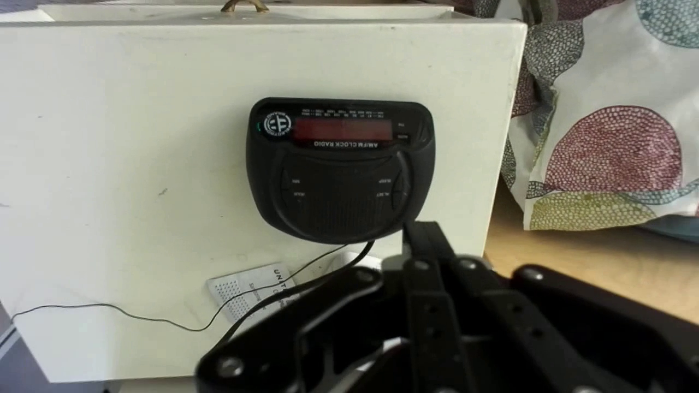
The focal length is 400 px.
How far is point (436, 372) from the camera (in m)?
0.07
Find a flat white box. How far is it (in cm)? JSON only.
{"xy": [261, 279], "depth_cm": 37.4}
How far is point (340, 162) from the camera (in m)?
0.27
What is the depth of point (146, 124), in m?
0.30
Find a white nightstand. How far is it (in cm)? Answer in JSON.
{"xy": [136, 136], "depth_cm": 30.4}
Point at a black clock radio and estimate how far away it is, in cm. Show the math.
Position in the image: (338, 213)
Edges: (247, 168), (432, 175)
Size in the image = √((432 - 247)² + (175 - 168)²) = 185 px
True size ≈ 13.2 cm
Depth = focal length · true size / size in the image = 400 · 13.2 / 185 = 28.5 cm
